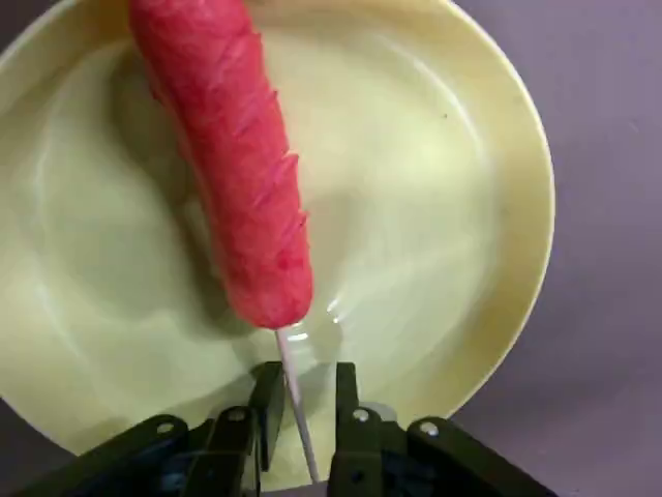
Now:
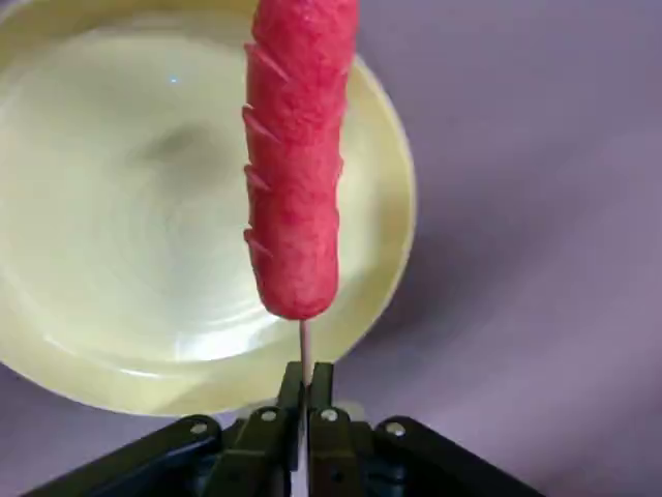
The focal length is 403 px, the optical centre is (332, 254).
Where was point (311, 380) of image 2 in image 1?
on the gripper
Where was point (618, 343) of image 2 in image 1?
out of view
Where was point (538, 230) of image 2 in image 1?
out of view
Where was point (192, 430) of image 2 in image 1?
on the gripper
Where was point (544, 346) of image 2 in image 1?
out of view
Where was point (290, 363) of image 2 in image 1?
on the gripper
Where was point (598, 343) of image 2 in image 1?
out of view
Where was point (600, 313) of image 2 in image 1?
out of view
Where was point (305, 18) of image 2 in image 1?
moved
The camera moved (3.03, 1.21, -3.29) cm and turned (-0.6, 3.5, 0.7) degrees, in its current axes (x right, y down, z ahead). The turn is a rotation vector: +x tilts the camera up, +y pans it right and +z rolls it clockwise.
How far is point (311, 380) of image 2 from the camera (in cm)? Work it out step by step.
Match in image 1: it moves with the camera, so can't triangulate
Estimated depth ≈ 13.6 cm
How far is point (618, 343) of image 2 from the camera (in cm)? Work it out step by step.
Match in image 1: out of view, so can't triangulate
Estimated depth ≈ 29.5 cm
